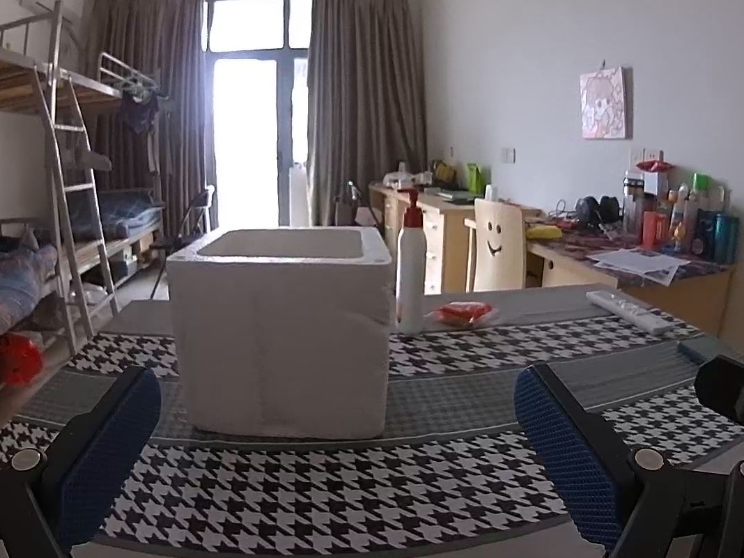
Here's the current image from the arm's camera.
Determine the distance from the white foam box at x=281, y=318 to the white remote at x=625, y=309. Tell me briefly.
Answer: About 22.7 in.
Verify: width of the white foam box > 10 in? Answer yes or no.
Answer: No
Of the grey cloth at x=366, y=54 and the white remote, which lies nearer to the camera? Answer in a sentence.
Answer: That would be the white remote.
Tell me how far into the scene the white foam box sits, measured from the camera. Answer in a sentence.
Answer: It's 12.9 in away.
